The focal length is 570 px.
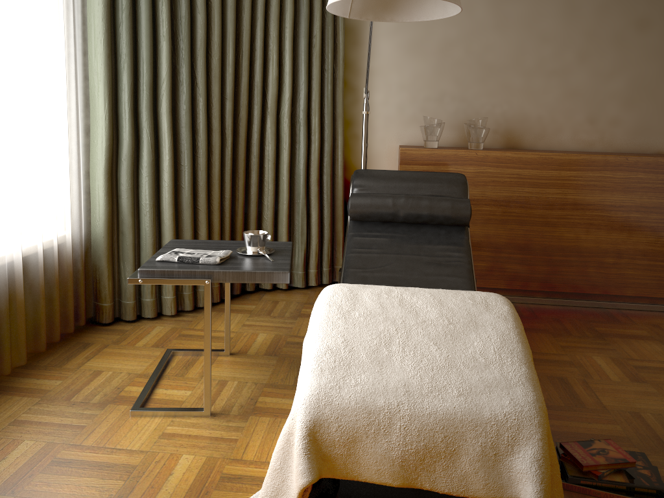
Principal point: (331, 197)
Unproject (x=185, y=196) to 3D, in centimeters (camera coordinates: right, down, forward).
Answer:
(-76, 0, 296)

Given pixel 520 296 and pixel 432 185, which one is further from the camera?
pixel 520 296

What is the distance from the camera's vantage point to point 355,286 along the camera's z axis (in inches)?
72.4

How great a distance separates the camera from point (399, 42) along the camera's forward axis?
371cm

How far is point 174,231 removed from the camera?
2926 millimetres

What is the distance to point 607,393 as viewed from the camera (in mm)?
2276

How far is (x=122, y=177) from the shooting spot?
2786 mm

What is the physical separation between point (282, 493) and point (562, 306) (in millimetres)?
2462

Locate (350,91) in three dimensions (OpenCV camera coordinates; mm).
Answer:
(122, -698, 3784)

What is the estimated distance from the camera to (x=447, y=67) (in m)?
3.70

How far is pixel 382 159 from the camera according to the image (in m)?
3.82

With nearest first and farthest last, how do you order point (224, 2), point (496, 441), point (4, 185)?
point (496, 441), point (4, 185), point (224, 2)

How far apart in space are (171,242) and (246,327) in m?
0.72

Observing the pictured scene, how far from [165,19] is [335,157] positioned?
1321 mm

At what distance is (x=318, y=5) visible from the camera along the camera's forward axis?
133 inches

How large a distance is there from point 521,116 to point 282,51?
159 centimetres

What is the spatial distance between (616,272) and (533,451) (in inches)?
91.8

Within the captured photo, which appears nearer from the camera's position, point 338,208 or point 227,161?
point 227,161

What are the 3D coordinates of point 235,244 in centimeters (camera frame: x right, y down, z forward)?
(-40, 19, 238)

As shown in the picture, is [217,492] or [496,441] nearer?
[496,441]

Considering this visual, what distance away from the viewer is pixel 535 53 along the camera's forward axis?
3.63 metres

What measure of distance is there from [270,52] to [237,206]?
90 cm

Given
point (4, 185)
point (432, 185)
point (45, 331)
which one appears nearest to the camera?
point (4, 185)
